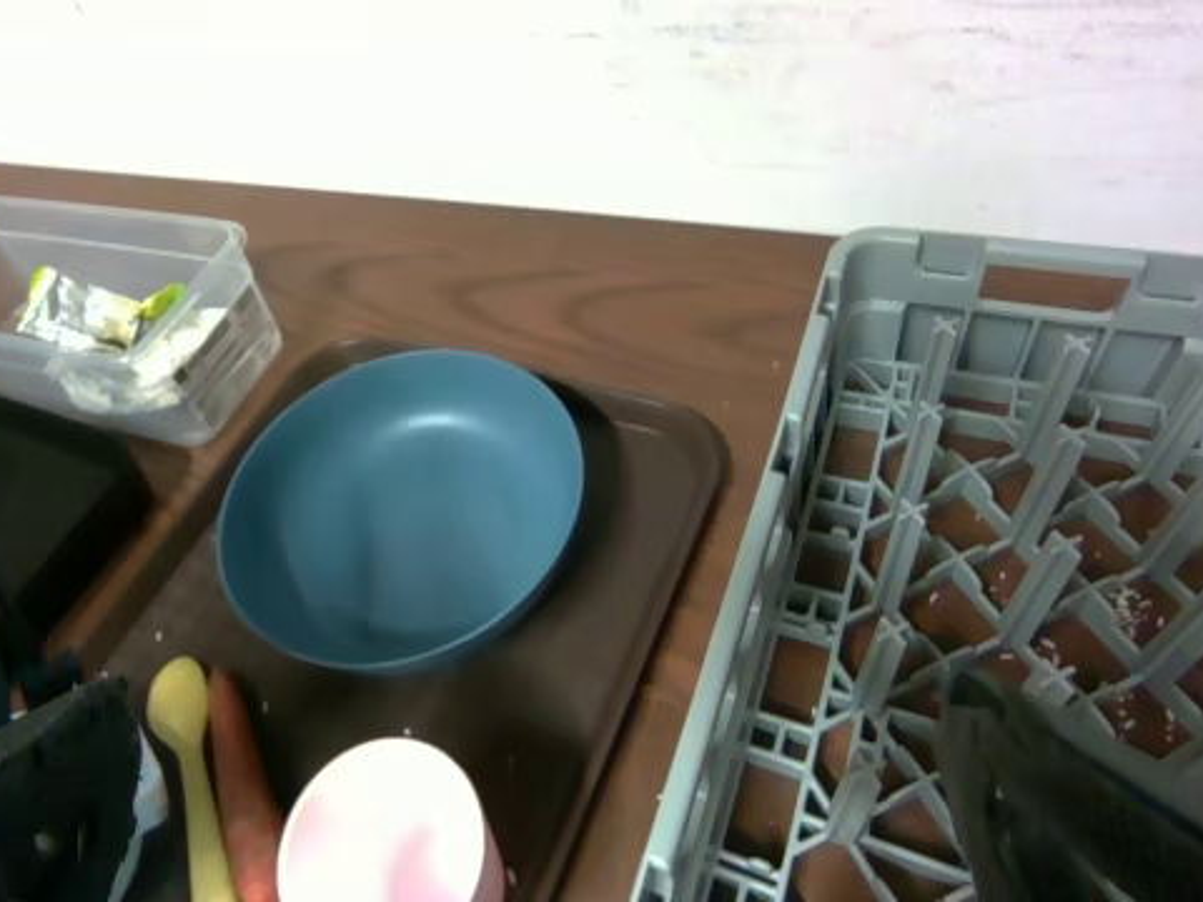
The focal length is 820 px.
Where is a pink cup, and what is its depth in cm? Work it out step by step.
Location: (387, 830)
Edge pixels: (289, 820), (484, 820)
Apparent size = 484 - 289 = 195 px
Real size: about 7.4 cm
Distance = focal length * real size / apparent size = 820 * 7.4 / 195 = 31.1 cm
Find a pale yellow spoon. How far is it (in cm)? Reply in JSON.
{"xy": [174, 712], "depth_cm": 42.3}
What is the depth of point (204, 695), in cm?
42.6
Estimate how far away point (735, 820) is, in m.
0.345
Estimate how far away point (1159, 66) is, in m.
0.411
